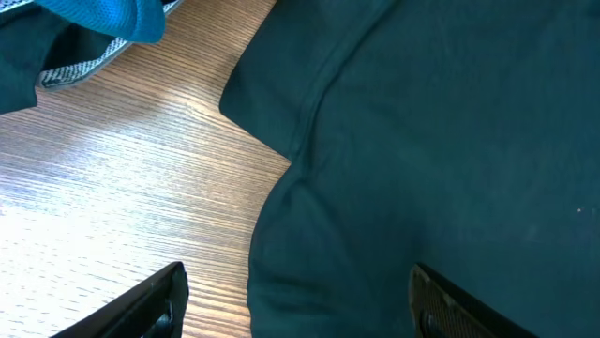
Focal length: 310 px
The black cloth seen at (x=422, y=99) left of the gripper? no
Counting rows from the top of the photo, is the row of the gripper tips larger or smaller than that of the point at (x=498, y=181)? The row number is larger for the gripper tips.
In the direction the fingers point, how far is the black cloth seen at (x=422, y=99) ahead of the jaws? The forward offset of the black cloth seen at (x=422, y=99) from the gripper's fingertips along the gripper's pointing direction is 18.7 cm.
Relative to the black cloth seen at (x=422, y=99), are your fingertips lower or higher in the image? The fingertips are lower in the image.
